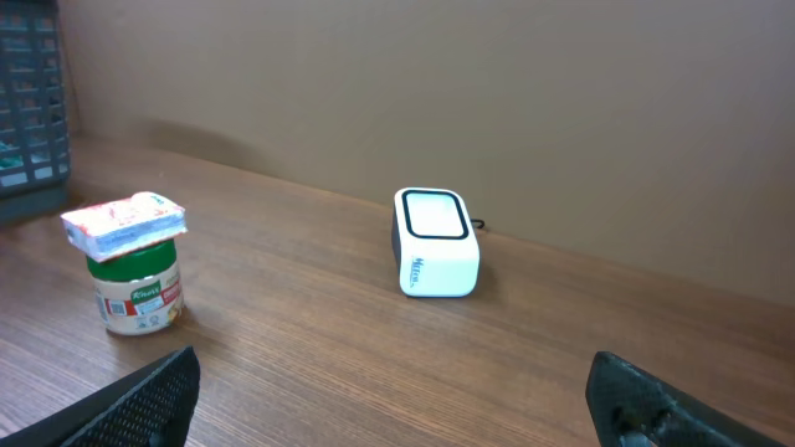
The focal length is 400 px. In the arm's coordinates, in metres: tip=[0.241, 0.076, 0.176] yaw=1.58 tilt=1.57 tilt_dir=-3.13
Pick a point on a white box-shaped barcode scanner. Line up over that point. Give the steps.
White box-shaped barcode scanner: pixel (435, 242)
Where the gripper would land: below the picture
Error right in the picture ≈ 0.059 m
Error up in the picture ≈ 0.325 m
Picture right, in the arm's axes = (cos(yaw), sin(yaw)) = (cos(1.58), sin(1.58)) = (-0.009, 1.000)
Picture up, in the arm's axes = (-sin(yaw), cos(yaw)) = (-1.000, -0.009)
Move = error right × picture right + error up × picture up = 0.059 × (-0.009, 1.000) + 0.325 × (-1.000, -0.009) = (-0.326, 0.056) m
Target = tip + move = (0.241, 0.076) + (-0.326, 0.056) = (-0.085, 0.132) m
Length of the move = √((-0.326)² + 0.056²) = 0.331 m
Lined up before the move (within 0.02 m)? 0.331 ≥ 0.02, so no
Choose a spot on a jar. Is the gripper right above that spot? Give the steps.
Jar: pixel (137, 278)
Where the gripper would land: below the picture
Error right in the picture ≈ -0.199 m
Error up in the picture ≈ 0.209 m
Picture right, in the arm's axes = (cos(yaw), sin(yaw)) = (cos(1.58), sin(1.58)) = (-0.009, 1.000)
Picture up, in the arm's axes = (-sin(yaw), cos(yaw)) = (-1.000, -0.009)
Move = error right × picture right + error up × picture up = -0.199 × (-0.009, 1.000) + 0.209 × (-1.000, -0.009) = (-0.207, -0.201) m
Target = tip + move = (0.241, 0.076) + (-0.207, -0.201) = (0.034, -0.125) m
Length of the move = √((-0.207)² + (-0.201)²) = 0.289 m
Lined up (within 0.02 m)? 0.289 ≥ 0.02, so no
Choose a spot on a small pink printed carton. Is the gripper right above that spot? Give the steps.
Small pink printed carton: pixel (122, 225)
Where the gripper would land: below the picture
Error right in the picture ≈ -0.202 m
Error up in the picture ≈ 0.206 m
Picture right, in the arm's axes = (cos(yaw), sin(yaw)) = (cos(1.58), sin(1.58)) = (-0.009, 1.000)
Picture up, in the arm's axes = (-sin(yaw), cos(yaw)) = (-1.000, -0.009)
Move = error right × picture right + error up × picture up = -0.202 × (-0.009, 1.000) + 0.206 × (-1.000, -0.009) = (-0.204, -0.204) m
Target = tip + move = (0.241, 0.076) + (-0.204, -0.204) = (0.037, -0.128) m
Length of the move = √((-0.204)² + (-0.204)²) = 0.288 m
Lined up (within 0.02 m)? 0.288 ≥ 0.02, so no
